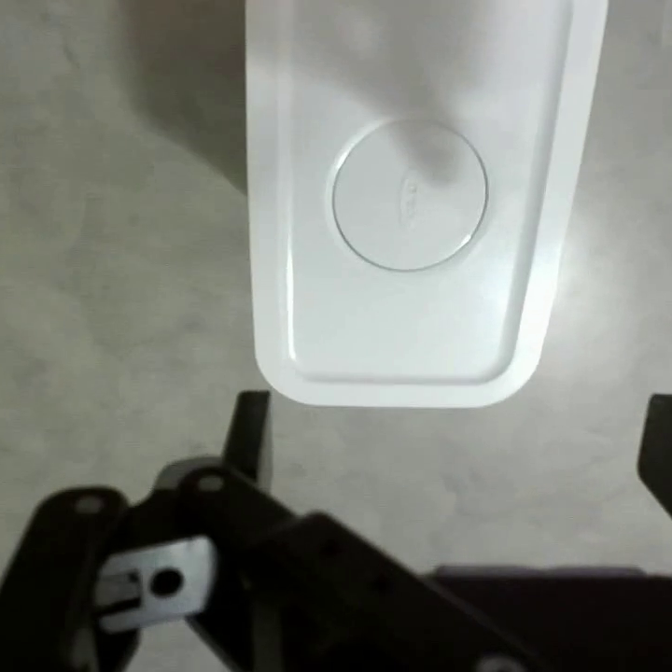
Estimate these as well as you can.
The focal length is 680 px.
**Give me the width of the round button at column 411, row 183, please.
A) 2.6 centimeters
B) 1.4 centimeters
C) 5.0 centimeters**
C)

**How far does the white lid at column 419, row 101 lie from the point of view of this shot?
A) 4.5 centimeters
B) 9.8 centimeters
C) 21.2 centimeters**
C)

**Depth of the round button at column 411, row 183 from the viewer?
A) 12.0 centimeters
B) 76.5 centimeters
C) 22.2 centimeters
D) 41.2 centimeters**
C)

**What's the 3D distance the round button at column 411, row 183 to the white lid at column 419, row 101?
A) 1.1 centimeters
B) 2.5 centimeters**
B)

